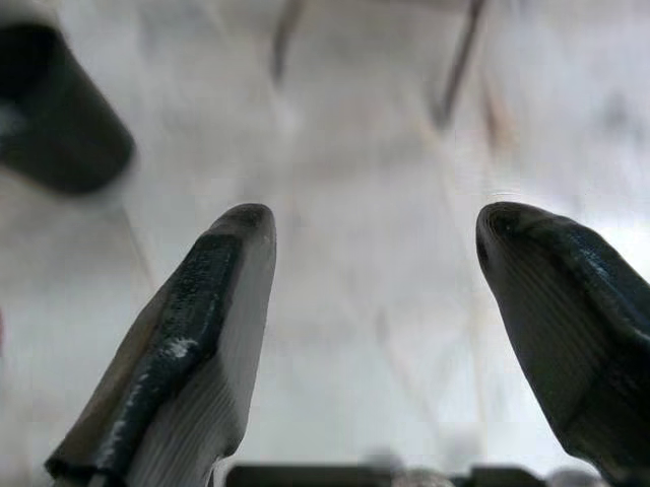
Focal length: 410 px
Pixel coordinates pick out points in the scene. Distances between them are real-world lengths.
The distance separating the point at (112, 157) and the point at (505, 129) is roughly 82.9 centimetres.
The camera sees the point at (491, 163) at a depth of 81.4 centimetres.
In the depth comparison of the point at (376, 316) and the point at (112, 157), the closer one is the point at (376, 316).
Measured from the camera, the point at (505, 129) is 83.0 centimetres away.
